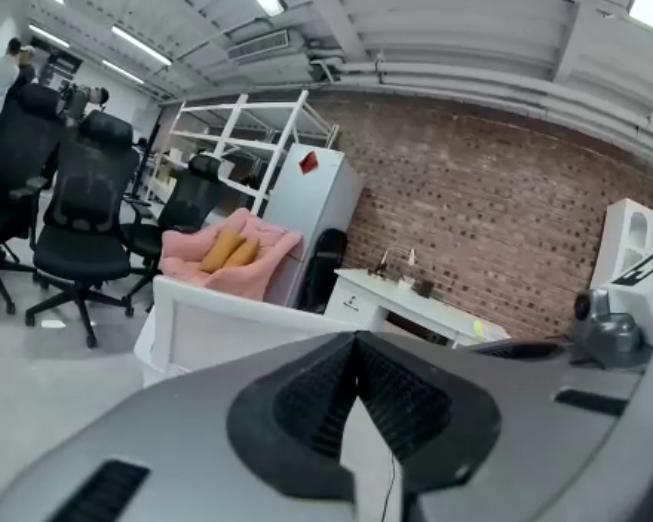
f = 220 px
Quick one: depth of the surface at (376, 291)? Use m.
Somewhere near 1.40m.
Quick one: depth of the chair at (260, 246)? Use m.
Somewhere near 1.59m.
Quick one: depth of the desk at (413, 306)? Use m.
Somewhere near 1.34m.
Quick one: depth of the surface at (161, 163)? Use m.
Somewhere near 3.35m.
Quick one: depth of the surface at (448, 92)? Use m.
Somewhere near 1.44m.
